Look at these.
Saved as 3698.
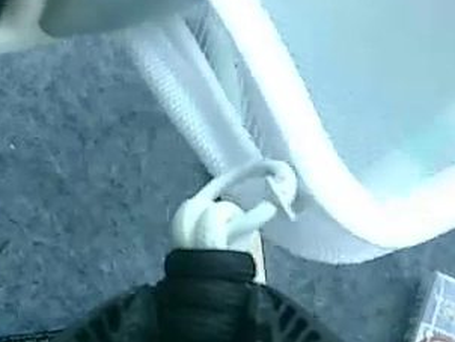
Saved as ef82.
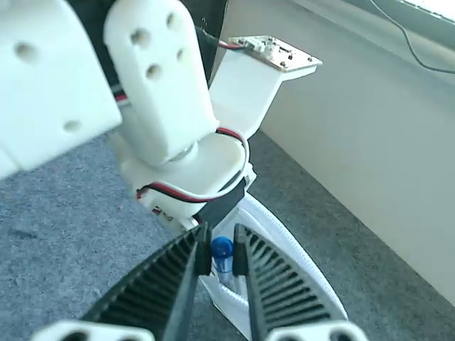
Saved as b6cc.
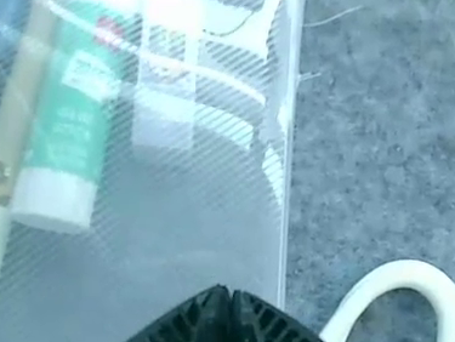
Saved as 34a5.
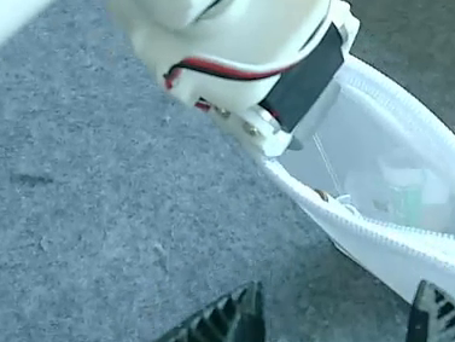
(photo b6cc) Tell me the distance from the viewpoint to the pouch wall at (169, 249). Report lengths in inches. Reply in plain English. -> In camera coordinates, the pouch wall at (169, 249) has a depth of 5.9 in.
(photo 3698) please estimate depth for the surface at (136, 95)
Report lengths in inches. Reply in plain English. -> The image puts the surface at (136, 95) at a depth of 9.6 in.
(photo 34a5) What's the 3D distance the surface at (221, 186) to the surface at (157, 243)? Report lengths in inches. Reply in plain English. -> As the crow flies, the surface at (221, 186) to the surface at (157, 243) is 2.4 in.
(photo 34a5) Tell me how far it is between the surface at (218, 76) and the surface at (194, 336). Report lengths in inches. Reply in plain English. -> In the real scene, the surface at (218, 76) and the surface at (194, 336) are separated by 2.7 in, point to point.
